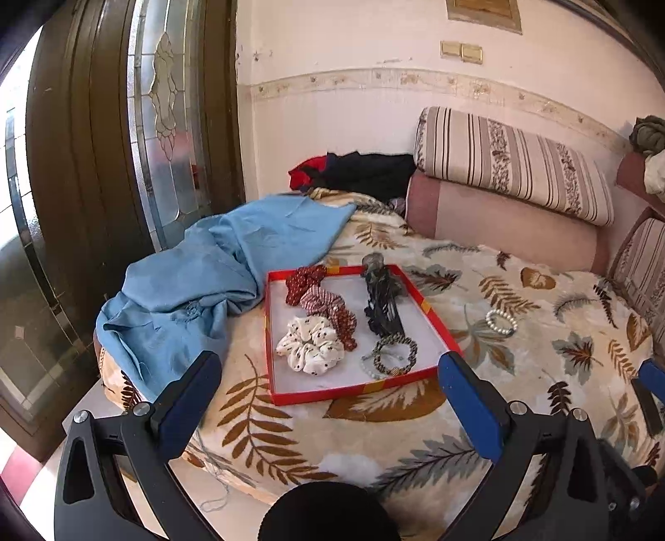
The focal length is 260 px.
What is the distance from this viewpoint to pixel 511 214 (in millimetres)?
623

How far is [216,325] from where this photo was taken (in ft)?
1.165

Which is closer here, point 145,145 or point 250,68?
point 145,145

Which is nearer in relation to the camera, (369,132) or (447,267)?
(447,267)

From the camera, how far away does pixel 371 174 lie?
2.845 feet

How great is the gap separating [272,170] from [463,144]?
0.946m

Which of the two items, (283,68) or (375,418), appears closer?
(375,418)

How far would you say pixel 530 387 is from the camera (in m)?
0.278

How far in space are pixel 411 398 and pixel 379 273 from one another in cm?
22.4

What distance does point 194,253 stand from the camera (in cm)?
50.8

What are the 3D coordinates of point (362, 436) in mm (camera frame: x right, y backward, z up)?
(36, -251, -179)

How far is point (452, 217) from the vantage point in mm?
708

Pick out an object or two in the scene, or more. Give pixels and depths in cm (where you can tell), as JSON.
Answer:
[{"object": "dark beaded bracelet", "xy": [395, 354]}, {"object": "blue cloth", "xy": [216, 275], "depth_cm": 41.8}, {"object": "red shallow box", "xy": [351, 391], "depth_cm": 28.7}, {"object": "wooden glass door", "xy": [116, 137]}, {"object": "white dotted scrunchie", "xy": [311, 343], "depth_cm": 33.9}, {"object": "white pearl bracelet", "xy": [501, 321]}]

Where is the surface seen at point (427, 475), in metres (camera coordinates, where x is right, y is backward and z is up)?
(0.106, -0.205, -0.216)

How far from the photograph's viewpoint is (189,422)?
2.82 inches

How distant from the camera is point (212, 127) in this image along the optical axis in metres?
0.934

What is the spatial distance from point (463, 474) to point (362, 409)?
0.501ft

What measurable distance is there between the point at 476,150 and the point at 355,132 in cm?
54.3
